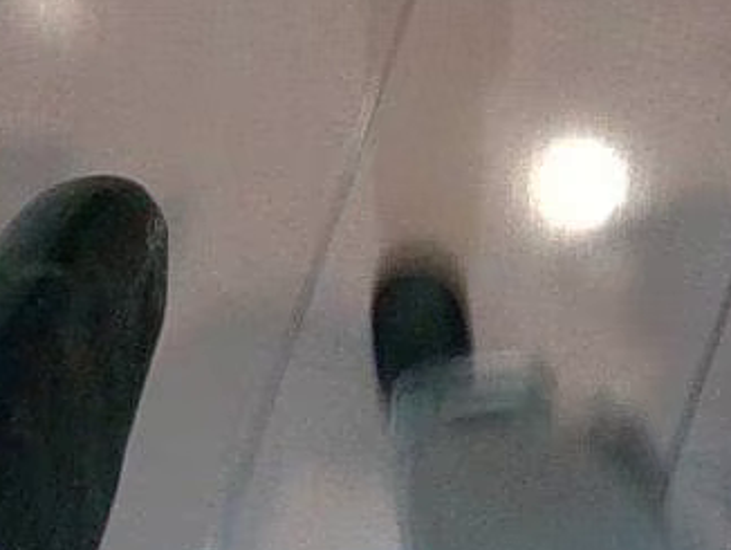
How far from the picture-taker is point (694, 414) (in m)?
0.633

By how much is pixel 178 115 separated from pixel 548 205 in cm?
26.0

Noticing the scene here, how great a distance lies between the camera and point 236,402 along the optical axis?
64.0cm

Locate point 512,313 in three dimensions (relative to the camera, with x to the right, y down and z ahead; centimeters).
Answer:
(10.1, 2.5, 62.6)

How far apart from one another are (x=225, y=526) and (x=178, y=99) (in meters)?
0.293

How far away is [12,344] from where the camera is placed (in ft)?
0.228

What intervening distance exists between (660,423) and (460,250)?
0.184 m

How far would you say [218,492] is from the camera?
2.125 feet

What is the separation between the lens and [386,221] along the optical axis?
626 millimetres

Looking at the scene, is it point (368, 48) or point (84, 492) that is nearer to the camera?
point (84, 492)

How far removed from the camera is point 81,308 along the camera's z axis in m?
0.078

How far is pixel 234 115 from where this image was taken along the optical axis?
0.618 meters

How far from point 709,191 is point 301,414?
1.049 ft

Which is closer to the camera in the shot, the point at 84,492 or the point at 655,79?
the point at 84,492

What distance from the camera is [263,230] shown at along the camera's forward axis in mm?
629

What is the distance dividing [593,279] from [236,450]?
0.888 feet

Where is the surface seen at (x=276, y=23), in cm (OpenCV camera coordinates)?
(-6.0, -17.2, 61.2)

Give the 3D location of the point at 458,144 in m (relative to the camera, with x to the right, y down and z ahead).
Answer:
(0.065, -0.090, 0.620)

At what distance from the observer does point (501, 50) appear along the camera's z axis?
0.615 m

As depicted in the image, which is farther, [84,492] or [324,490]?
[324,490]

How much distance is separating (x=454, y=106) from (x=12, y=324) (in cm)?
56.6
